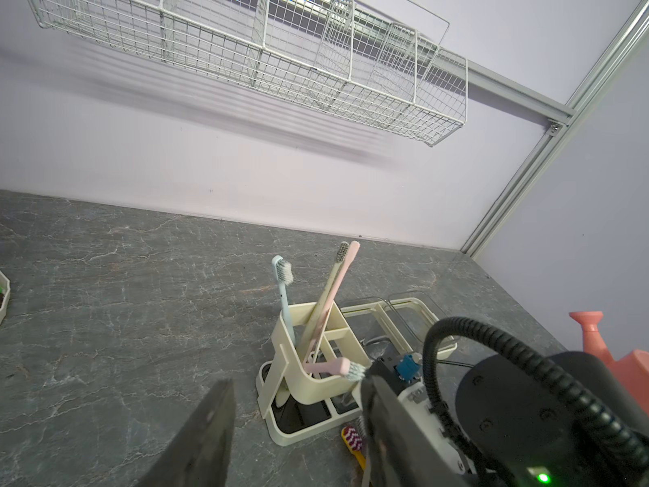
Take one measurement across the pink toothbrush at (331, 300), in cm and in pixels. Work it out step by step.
True size ≈ 12.5 cm
Opposite edges: (307, 361), (355, 241)
Size in pixels = √((355 − 307)² + (361 − 241)²) = 129 px
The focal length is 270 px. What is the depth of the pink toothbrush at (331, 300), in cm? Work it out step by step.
Distance from the camera = focal length × true size / size in pixels = 270 × 12.5 / 129 = 26.2 cm
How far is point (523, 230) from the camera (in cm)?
73.8
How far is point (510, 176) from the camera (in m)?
0.75
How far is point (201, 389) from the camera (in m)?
0.30
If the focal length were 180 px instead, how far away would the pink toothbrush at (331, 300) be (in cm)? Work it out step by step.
Distance from the camera = focal length × true size / size in pixels = 180 × 12.5 / 129 = 17.4 cm
